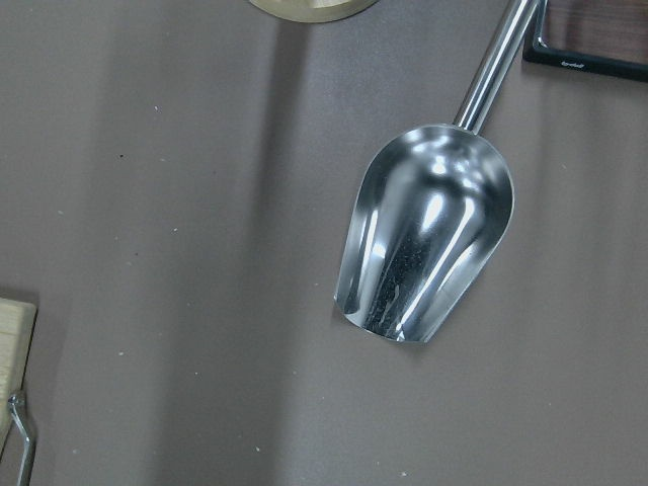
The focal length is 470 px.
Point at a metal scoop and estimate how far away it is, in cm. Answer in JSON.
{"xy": [432, 212], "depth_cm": 31.3}
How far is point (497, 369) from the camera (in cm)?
33.3
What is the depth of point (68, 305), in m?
0.34
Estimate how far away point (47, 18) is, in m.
0.35
